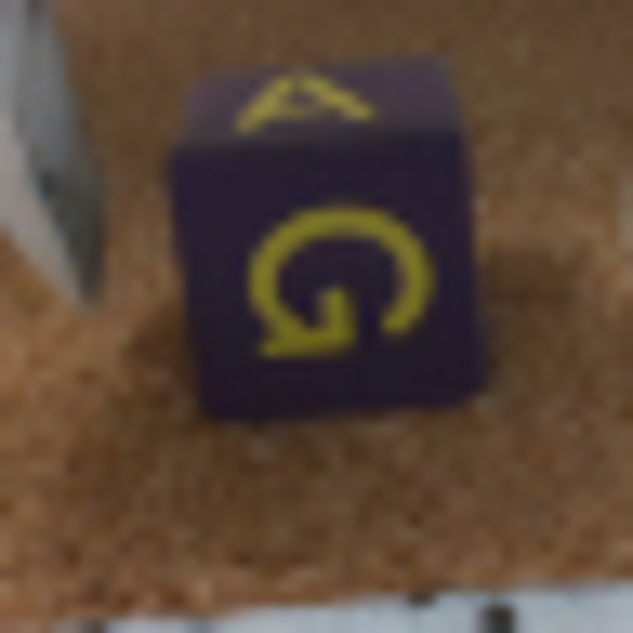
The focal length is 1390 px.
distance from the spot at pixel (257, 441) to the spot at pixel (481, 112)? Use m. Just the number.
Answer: 0.124
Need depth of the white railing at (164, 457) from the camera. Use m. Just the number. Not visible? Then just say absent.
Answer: absent
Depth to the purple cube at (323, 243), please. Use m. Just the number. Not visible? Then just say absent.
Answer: 0.161
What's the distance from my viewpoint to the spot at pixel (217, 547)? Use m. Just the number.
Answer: 0.143
